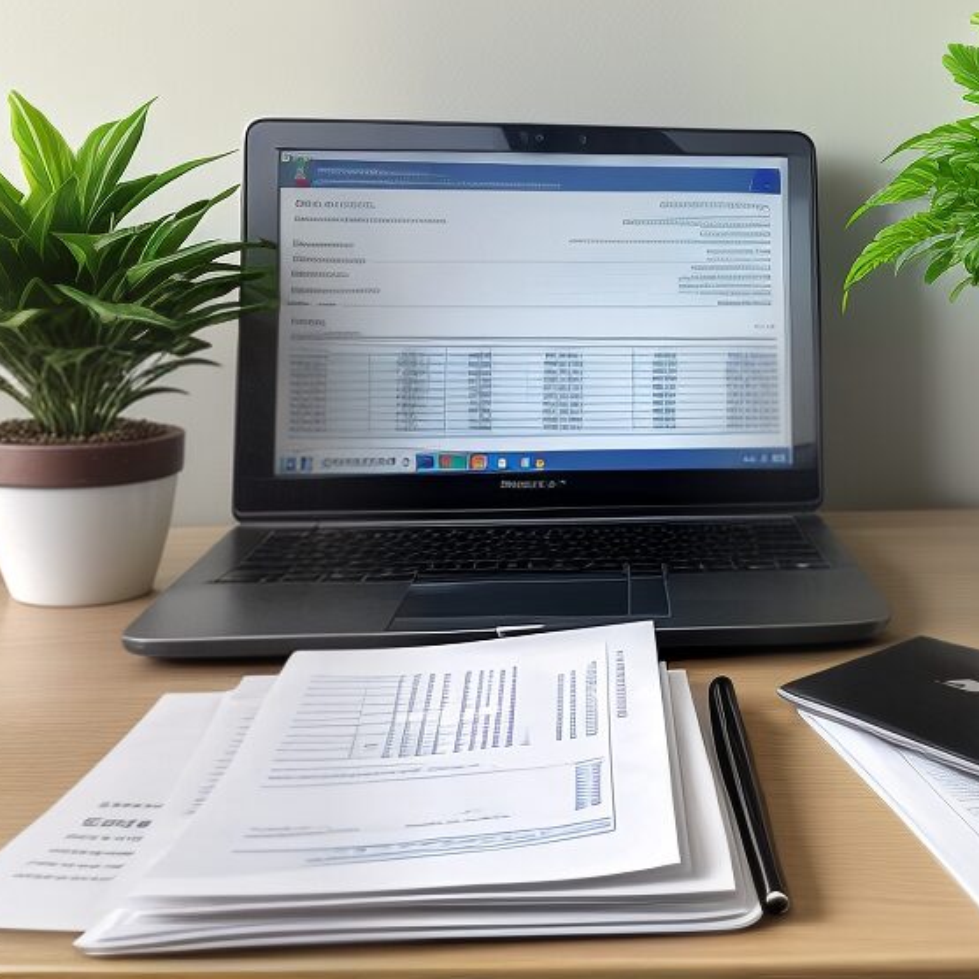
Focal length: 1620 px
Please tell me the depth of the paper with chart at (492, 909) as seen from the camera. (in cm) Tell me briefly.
I'd estimate 61.4 cm.
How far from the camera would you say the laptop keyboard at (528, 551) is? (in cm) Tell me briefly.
It's roughly 95.9 cm from the lens.
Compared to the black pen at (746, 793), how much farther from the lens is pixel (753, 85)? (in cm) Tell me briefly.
by 39.8 cm
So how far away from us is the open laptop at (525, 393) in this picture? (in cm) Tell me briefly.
About 102.0 cm from the camera.
